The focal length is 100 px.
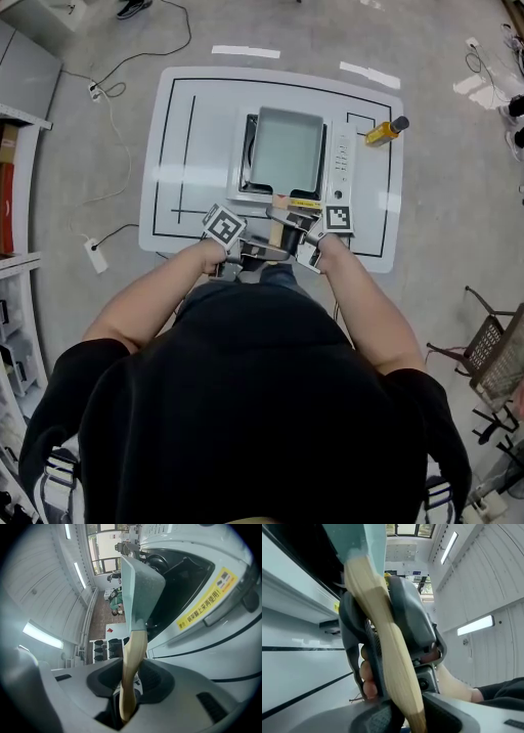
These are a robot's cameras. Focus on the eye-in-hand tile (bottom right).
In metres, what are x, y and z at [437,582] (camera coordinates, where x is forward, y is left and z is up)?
(3.315, -1.595, 1.808)

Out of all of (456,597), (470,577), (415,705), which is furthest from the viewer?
(456,597)

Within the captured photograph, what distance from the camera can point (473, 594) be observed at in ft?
5.90

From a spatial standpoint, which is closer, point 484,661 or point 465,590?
point 484,661

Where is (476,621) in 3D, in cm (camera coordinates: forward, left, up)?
(145.7, -158.0, 20.1)

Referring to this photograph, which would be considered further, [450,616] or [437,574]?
[437,574]

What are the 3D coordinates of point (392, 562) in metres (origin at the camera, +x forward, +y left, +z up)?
(3.777, 0.109, 2.771)

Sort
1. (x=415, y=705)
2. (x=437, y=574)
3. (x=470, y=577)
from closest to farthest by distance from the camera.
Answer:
(x=415, y=705)
(x=470, y=577)
(x=437, y=574)

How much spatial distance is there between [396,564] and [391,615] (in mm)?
4677

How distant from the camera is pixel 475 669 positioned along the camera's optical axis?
1.67 metres

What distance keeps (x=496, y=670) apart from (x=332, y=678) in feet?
7.89

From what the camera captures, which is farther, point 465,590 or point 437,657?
point 465,590

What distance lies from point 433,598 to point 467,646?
2.45 m

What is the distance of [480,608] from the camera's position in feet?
5.26

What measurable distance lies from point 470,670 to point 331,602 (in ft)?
9.47

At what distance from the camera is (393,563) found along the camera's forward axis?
12.522ft

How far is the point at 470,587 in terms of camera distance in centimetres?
188.7

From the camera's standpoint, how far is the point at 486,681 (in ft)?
4.18

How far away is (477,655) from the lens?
1.67m

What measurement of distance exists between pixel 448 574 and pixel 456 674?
10.908ft

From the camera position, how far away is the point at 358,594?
0.239 feet

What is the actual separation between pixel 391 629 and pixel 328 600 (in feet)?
0.32

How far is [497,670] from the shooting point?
1.07 metres
